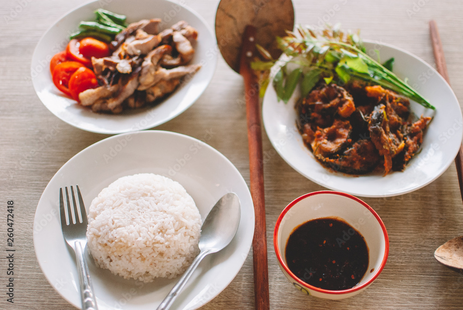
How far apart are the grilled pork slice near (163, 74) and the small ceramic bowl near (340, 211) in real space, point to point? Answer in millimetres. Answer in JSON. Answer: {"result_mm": 251}
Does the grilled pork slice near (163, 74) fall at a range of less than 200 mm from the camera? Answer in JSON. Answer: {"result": false}
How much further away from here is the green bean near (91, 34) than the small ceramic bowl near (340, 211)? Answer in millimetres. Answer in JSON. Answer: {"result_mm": 126}
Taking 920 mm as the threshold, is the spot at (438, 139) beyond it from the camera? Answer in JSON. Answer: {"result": false}
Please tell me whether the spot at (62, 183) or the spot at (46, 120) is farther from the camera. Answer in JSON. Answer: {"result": "spot at (46, 120)"}
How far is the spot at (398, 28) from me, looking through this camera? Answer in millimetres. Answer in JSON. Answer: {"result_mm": 563}
